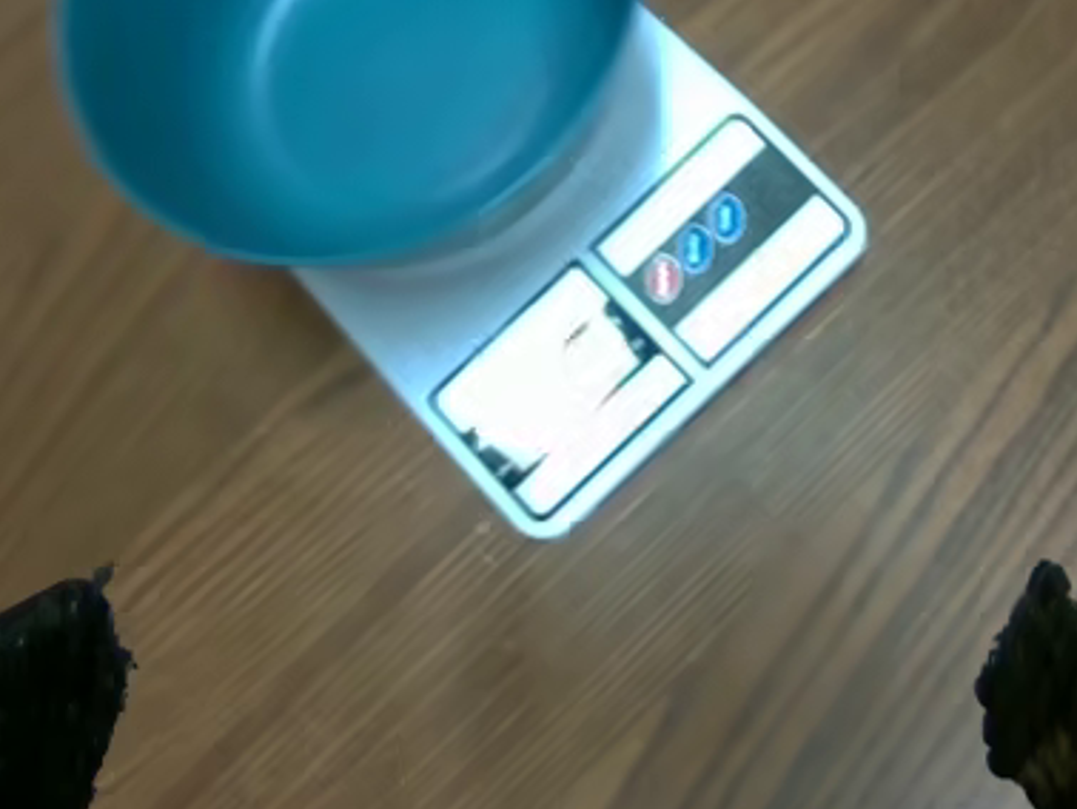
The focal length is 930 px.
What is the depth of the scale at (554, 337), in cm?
30.6
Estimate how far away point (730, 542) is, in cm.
29.9
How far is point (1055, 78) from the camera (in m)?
0.316
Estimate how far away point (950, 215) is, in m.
0.312
